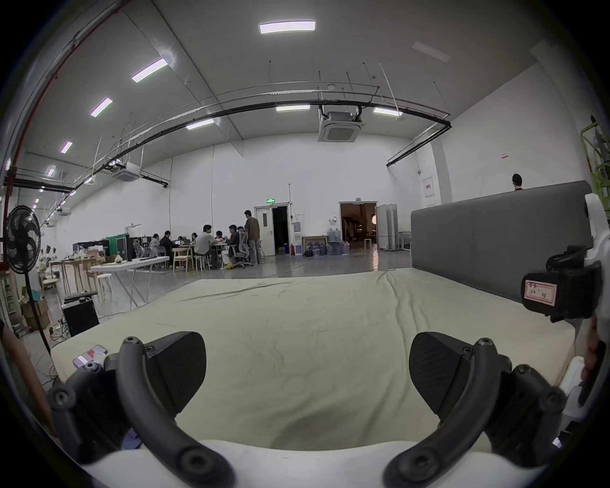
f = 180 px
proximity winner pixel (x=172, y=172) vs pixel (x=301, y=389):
pixel (x=301, y=389)
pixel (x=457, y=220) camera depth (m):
0.84
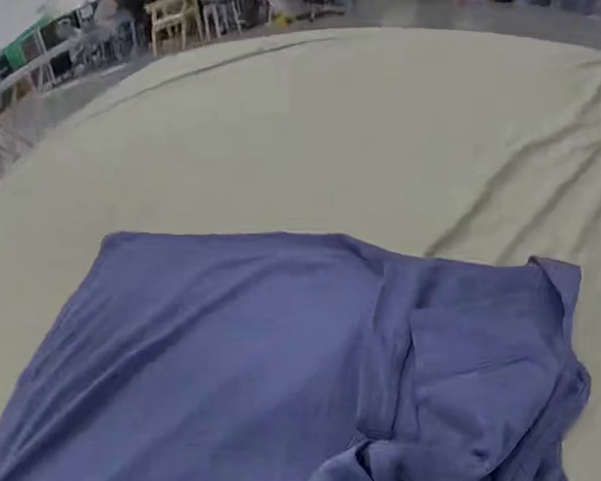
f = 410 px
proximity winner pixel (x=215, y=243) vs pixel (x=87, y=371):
pixel (x=87, y=371)
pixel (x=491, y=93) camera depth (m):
0.63
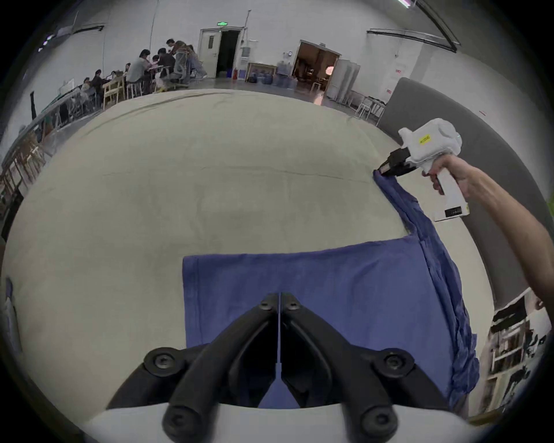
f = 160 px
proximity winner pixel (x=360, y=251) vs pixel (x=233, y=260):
pixel (x=233, y=260)
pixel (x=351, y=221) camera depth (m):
0.26
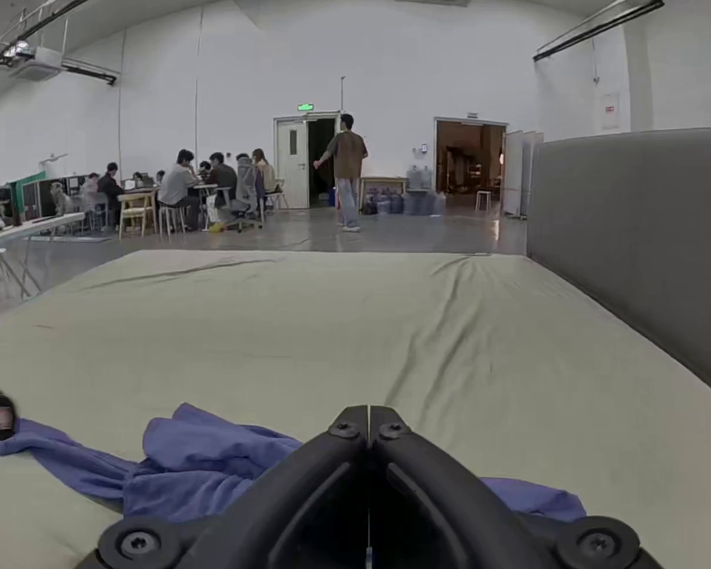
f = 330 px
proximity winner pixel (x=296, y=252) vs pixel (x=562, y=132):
pixel (x=296, y=252)
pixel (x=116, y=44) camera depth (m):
5.80
